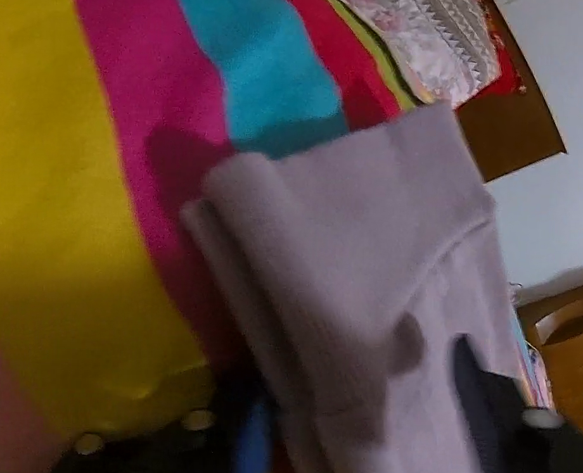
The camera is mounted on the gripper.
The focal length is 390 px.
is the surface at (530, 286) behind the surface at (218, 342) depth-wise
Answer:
yep
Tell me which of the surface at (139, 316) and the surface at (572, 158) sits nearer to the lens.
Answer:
the surface at (139, 316)
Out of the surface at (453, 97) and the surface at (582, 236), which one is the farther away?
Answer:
the surface at (582, 236)
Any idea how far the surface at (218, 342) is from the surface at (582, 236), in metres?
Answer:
1.714 meters
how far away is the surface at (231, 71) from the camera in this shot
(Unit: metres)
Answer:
0.134 meters
